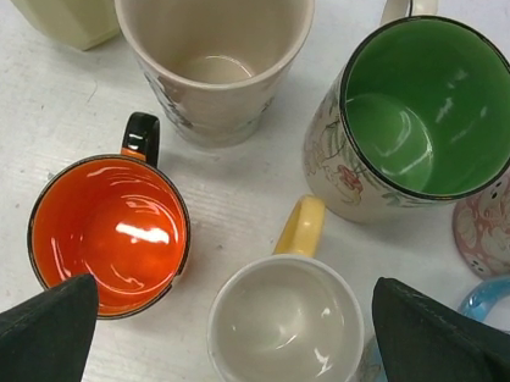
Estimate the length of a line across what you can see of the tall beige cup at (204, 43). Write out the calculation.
Actual size ≈ 8.0 cm
Edge pixels: (128, 43), (304, 43)
Size in pixels = 304 − 128 = 176 px
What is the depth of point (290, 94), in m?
0.36
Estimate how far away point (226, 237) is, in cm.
34.7
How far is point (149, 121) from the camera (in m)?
0.28
